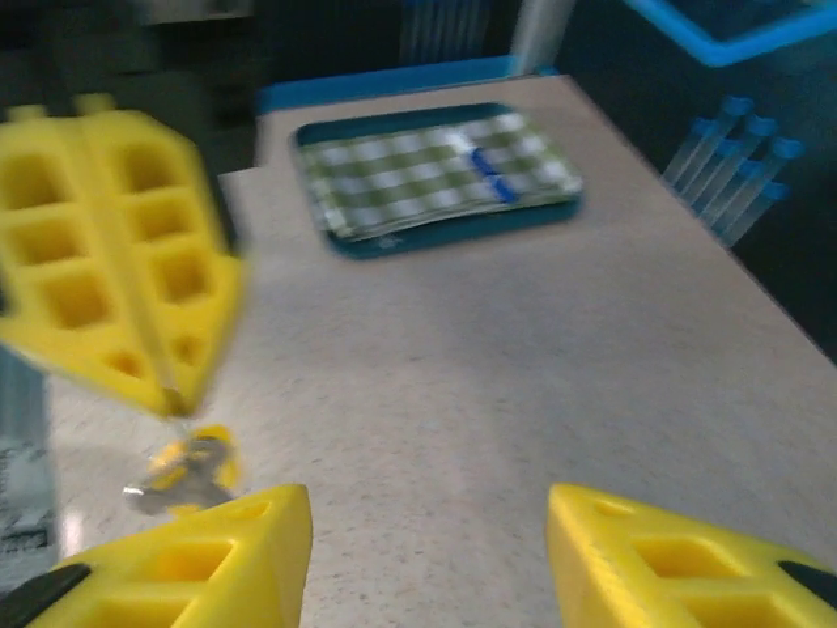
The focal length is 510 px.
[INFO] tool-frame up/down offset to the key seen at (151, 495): 2.0 cm down
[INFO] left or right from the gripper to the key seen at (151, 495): left
